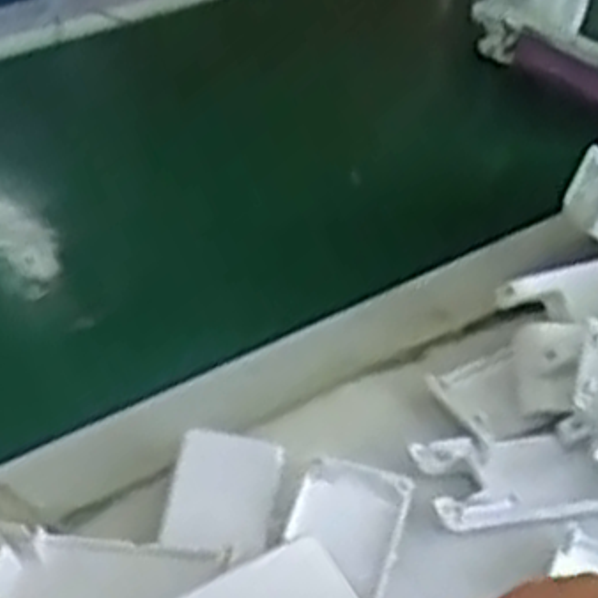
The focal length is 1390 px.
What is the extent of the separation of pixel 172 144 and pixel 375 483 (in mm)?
975

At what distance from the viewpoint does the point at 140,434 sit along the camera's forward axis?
543 millimetres

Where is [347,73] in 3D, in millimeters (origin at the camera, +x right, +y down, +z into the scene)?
(43, -200, 1280)

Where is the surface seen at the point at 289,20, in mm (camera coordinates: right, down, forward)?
(-9, -249, 1292)

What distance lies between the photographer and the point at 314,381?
0.600 m

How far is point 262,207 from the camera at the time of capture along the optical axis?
141.0 cm

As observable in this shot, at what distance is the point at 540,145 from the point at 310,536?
1.379ft

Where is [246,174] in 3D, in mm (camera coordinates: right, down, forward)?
(-52, -122, 1401)

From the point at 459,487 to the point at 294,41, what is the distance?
829 mm

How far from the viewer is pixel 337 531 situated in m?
0.482

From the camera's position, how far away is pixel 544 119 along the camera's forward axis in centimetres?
81.9

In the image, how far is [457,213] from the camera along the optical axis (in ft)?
4.125

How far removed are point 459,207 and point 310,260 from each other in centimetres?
20.5

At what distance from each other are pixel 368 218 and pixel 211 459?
2.767 ft

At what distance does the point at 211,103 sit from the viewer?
1.384 metres

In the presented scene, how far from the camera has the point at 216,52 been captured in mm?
1350

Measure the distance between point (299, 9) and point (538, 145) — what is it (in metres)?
0.501

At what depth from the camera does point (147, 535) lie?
0.491 metres
